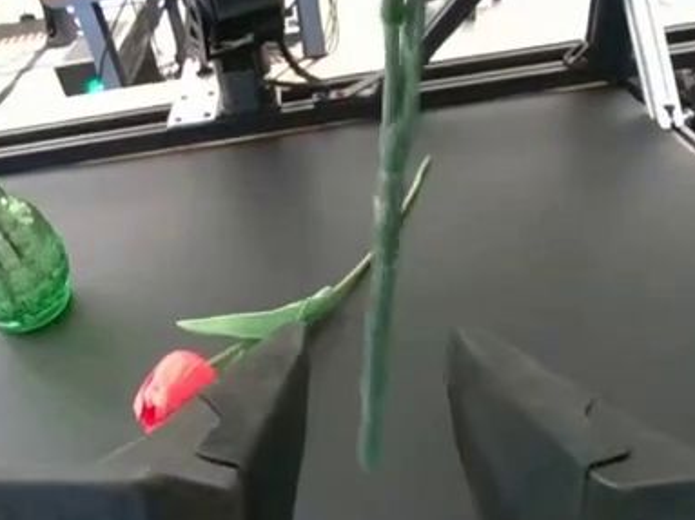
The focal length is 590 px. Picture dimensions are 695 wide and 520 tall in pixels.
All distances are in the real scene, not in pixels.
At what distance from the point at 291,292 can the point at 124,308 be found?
118 mm

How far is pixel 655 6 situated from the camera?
0.52 meters

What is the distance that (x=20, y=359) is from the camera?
37.8cm

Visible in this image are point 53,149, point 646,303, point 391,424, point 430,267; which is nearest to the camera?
point 391,424

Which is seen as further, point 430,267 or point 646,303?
point 430,267

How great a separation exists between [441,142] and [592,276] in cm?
20.0

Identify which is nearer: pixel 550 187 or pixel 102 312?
pixel 102 312

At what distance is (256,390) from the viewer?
0.08 metres

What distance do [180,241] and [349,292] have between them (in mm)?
151

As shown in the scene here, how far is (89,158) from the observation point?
0.58 metres

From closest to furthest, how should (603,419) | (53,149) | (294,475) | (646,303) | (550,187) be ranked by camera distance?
1. (603,419)
2. (294,475)
3. (646,303)
4. (550,187)
5. (53,149)

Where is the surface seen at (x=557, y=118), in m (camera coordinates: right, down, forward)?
(0.190, -0.128, 0.535)

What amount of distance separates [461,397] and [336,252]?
331 millimetres

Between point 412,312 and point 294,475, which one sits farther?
point 412,312

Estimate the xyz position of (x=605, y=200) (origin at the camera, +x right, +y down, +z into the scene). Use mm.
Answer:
(188, -44, 435)

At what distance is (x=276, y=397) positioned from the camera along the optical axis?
7.4cm

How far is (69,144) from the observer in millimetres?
581

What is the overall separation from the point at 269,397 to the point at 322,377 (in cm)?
26.9

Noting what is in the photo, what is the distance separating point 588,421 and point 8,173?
2.108 ft

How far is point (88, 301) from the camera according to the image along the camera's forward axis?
1.362ft

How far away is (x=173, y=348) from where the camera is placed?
370mm

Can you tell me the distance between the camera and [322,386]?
33.4 centimetres

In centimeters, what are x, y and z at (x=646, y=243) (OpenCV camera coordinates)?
(19.8, -1.1, 39.3)
